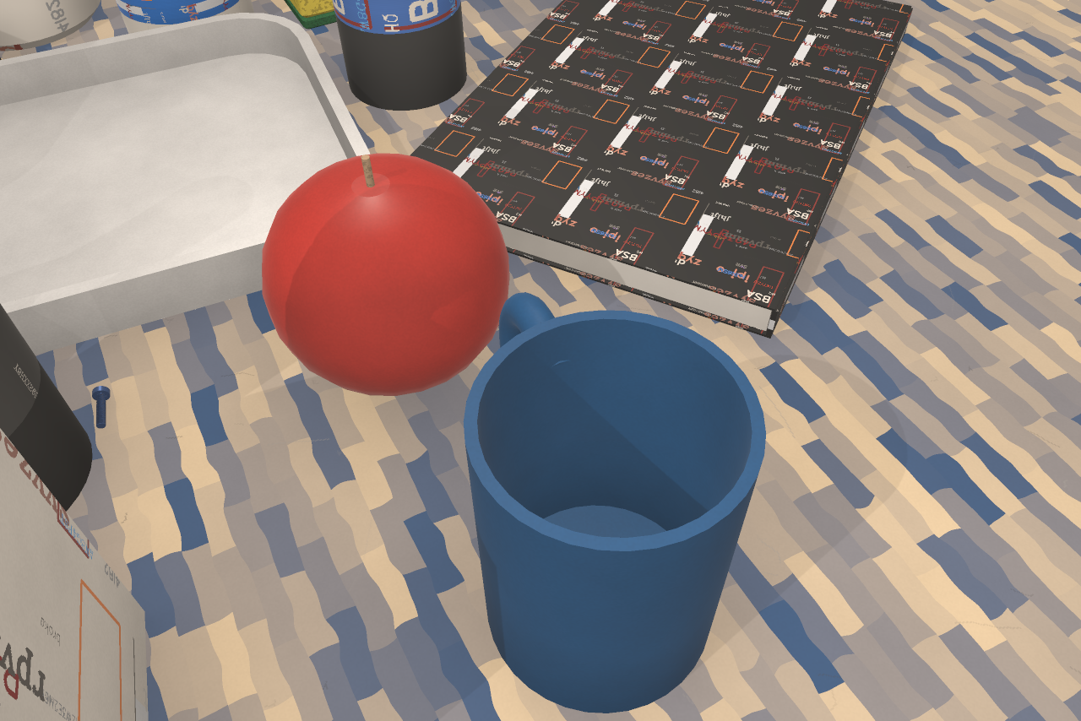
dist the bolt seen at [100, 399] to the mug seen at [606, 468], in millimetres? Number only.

180

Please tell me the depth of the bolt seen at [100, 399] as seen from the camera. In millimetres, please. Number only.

307

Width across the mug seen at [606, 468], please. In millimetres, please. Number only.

62

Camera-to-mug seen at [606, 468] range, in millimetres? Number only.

260

